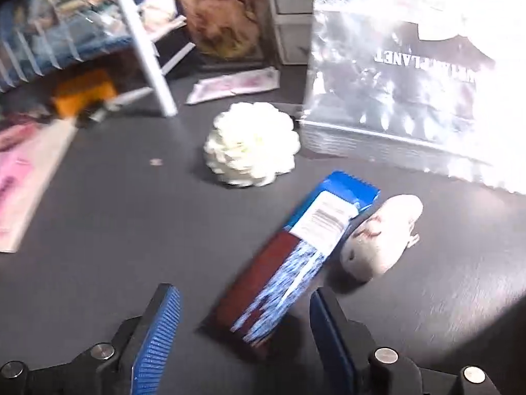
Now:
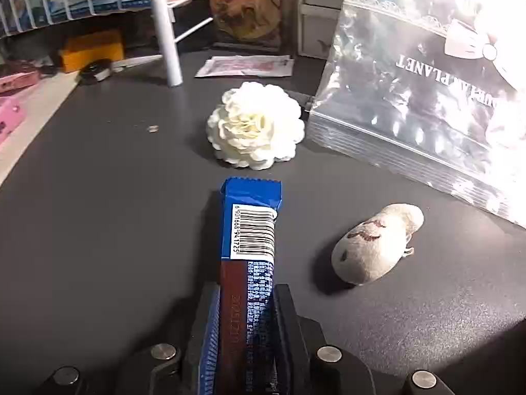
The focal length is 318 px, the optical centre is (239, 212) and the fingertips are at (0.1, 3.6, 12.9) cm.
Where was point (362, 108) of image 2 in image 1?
[349, 108]
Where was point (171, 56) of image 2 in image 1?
[161, 87]
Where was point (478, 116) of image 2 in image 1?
[463, 94]
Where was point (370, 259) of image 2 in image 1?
[376, 254]
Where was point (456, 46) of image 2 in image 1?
[430, 29]
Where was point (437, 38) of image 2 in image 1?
[410, 25]
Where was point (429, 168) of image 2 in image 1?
[423, 154]
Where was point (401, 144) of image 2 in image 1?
[393, 136]
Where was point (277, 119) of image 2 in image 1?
[271, 134]
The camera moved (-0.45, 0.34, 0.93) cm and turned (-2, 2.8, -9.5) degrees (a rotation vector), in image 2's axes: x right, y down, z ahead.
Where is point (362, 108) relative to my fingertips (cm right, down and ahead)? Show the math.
Match in image 1: (349, 108)
Lens distortion: noticeable, but triangulation still works here
Corrected for the turn = (349, 108) rotated by (2, -2.8, 9.5) degrees = (349, 116)
Shift in x = 349 - 362 = -13 px
Pixels from centre = 349 - 239 = 110 px
Depth = (focal length * move right - pixels from centre * move ahead) / shift = (318 * (-0.45) - 110 * 0.93) / (-13) = (-143.1 - 102.3) / (-13) = -245.4 / (-13) = 18.9 cm
Right of the camera ~ 8.0 cm
Down from the camera ~ -6.8 cm
From the fingertips = (right, down, depth) - fingertips = (8.0, -6.8, 18.9) - (0.1, 3.6, 12.9) = (7.9, -10.4, 6.0) cm
Between the fingers? no
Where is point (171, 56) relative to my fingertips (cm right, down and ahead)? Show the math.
Match in image 1: (161, 87)
Lens distortion: too large to triangulate
Estimated depth ~ 24.0 cm
Right of the camera ~ -5.7 cm
Down from the camera ~ -13.1 cm
From the fingertips = (right, down, depth) - fingertips = (-5.7, -13.1, 24.0) - (0.1, 3.6, 12.9) = (-5.8, -16.7, 11.1) cm
Between the fingers? no
